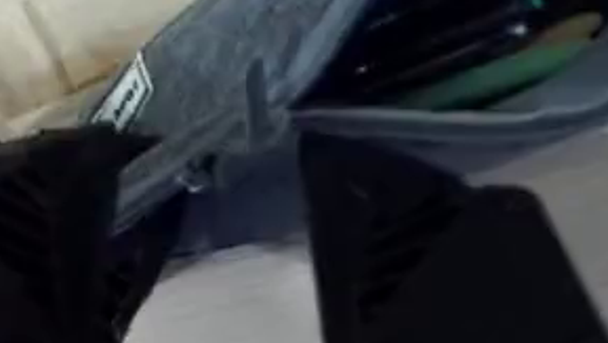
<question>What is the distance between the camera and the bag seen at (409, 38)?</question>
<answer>255 millimeters or so.</answer>
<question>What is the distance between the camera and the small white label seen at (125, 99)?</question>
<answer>Depth: 272 millimeters.</answer>
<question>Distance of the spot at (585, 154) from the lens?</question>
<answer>Roughly 284 millimeters.</answer>
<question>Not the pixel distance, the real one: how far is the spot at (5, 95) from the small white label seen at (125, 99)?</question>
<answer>The distance is about 93 millimeters.</answer>
